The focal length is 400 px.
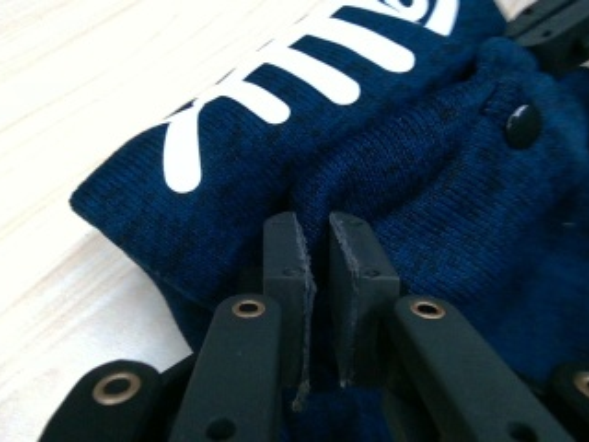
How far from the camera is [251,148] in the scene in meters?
0.11

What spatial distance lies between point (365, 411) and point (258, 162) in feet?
0.23

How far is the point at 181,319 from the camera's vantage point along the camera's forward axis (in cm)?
12.0

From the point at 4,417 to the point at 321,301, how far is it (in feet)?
0.37

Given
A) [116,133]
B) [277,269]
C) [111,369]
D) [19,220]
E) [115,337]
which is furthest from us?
[116,133]

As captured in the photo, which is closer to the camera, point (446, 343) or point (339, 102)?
point (446, 343)

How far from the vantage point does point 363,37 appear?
136mm

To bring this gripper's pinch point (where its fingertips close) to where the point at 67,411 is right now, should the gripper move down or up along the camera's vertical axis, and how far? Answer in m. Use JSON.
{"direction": "down", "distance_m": 0.018}

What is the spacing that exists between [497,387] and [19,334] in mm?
150

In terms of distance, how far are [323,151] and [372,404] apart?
0.07 meters

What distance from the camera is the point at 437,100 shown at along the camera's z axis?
0.12m

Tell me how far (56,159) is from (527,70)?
0.634ft

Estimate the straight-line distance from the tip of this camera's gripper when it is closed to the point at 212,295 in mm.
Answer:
31

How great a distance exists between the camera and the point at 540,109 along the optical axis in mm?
128

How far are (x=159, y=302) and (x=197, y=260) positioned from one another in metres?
0.06

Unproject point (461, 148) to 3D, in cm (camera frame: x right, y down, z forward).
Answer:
(4.9, -2.2, 12.1)

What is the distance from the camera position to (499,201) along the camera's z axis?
11.4 cm

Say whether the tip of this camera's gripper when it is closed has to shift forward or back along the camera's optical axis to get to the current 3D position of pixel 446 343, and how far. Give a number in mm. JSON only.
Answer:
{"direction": "back", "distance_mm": 51}

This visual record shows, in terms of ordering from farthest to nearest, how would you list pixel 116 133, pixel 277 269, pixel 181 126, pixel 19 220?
1. pixel 116 133
2. pixel 19 220
3. pixel 181 126
4. pixel 277 269

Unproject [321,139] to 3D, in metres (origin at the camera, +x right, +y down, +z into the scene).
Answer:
(0.007, -0.023, 0.112)

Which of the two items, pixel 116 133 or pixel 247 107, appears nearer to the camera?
pixel 247 107

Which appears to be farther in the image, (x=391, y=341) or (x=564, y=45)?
(x=564, y=45)

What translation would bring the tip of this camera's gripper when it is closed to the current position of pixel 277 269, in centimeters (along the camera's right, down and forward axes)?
(-0.8, 0.2, -3.3)

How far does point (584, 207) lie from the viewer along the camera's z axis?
14.7 centimetres

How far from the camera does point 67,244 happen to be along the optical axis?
0.507 ft

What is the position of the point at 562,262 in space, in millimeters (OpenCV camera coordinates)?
(93, 14, 142)

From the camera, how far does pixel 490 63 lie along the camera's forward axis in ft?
0.46
